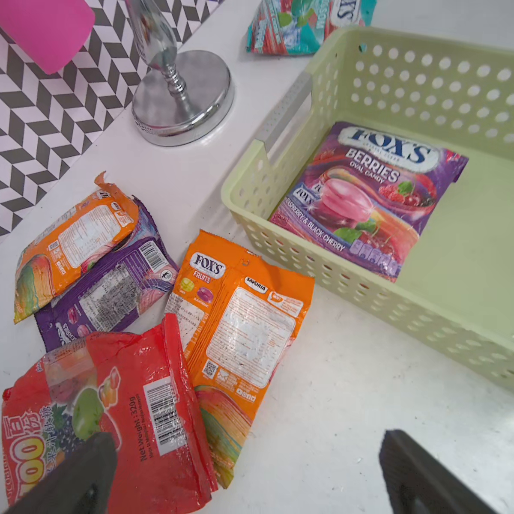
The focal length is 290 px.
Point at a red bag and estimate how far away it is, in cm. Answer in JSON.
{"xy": [110, 384], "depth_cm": 23.3}
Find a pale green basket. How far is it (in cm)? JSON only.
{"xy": [504, 291], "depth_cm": 22.9}
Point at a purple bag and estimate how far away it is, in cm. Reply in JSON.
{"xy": [130, 279], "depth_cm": 30.1}
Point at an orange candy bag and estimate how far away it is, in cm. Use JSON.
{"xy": [67, 249], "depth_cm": 30.4}
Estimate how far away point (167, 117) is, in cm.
37.0
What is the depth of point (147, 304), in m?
0.303
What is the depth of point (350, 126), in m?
0.294
